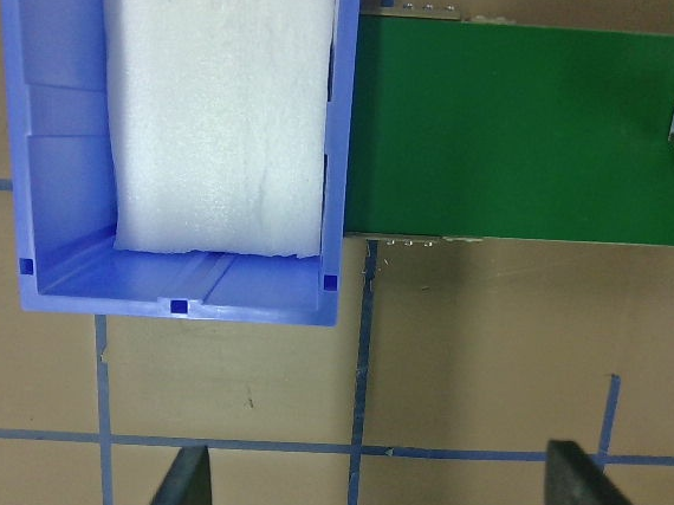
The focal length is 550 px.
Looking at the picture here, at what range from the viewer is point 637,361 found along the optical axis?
51.4 cm

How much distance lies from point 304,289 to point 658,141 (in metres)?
0.28

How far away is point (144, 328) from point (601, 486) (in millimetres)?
443

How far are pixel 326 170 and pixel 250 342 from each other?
225mm

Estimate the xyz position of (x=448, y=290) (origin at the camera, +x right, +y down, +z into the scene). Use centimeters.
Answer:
(10.0, 3.4, 49.4)

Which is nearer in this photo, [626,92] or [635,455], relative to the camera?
[626,92]

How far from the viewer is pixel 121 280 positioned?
1.248 ft

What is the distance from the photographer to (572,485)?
0.13 meters

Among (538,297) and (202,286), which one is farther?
(538,297)

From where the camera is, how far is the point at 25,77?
31.8cm

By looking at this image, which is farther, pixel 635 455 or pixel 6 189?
pixel 635 455

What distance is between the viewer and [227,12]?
0.41 m

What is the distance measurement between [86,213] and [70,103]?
8.0 cm

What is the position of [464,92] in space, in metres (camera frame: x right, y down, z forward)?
(0.089, -0.112, 0.387)

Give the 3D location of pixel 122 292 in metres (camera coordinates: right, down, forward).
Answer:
(-0.141, 0.027, 0.360)

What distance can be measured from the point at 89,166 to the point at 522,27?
1.059ft

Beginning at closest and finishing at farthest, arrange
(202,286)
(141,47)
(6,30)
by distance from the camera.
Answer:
(6,30) < (202,286) < (141,47)

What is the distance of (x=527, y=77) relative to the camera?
386 mm

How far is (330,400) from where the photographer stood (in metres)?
0.52

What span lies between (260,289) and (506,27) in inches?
9.71

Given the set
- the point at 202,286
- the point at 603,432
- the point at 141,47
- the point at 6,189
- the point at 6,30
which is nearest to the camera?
the point at 6,30

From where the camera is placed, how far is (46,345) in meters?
0.50

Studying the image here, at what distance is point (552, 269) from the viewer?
0.49m
